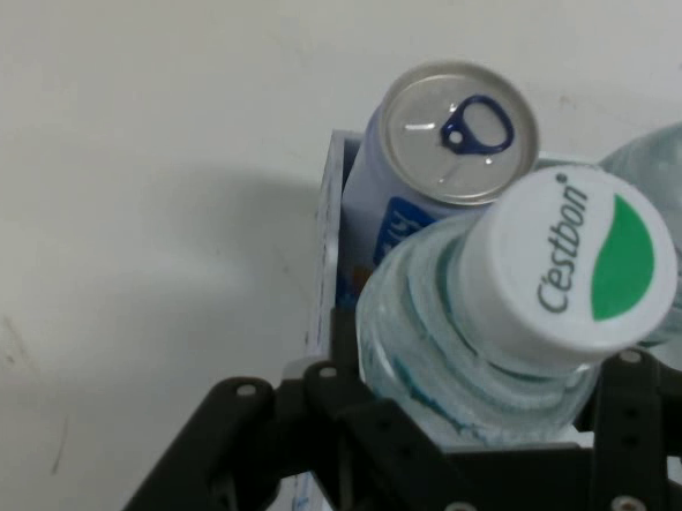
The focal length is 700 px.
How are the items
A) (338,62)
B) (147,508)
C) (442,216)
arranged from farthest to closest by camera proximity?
(338,62) > (442,216) > (147,508)

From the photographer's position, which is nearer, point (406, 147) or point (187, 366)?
point (406, 147)

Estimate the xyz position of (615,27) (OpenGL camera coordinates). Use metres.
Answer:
(0.158, 0.132, -0.408)

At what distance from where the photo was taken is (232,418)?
130mm

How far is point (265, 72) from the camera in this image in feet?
1.202

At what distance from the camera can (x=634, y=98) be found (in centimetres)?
39.0

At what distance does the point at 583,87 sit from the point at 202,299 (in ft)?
0.781

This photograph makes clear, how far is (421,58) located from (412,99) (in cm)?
19.0

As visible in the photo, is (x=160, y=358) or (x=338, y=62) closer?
(x=160, y=358)

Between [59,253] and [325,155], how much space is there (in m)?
0.135

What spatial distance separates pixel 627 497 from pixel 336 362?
6.8cm

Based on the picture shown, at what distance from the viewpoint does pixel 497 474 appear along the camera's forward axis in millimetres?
114

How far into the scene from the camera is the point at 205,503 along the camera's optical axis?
0.105 meters

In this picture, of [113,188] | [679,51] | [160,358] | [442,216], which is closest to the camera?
[442,216]

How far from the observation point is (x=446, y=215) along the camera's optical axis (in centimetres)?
19.8

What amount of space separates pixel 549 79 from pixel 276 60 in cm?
15.1

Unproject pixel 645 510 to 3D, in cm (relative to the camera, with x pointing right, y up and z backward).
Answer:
(4.1, -3.4, -9.5)

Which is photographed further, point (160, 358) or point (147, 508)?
point (160, 358)

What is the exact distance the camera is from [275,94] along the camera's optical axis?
0.363m

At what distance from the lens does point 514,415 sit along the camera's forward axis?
0.465ft

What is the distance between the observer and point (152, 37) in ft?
1.198

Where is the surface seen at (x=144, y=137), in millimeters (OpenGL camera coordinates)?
(-96, 58, -344)

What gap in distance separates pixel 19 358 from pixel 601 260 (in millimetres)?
260
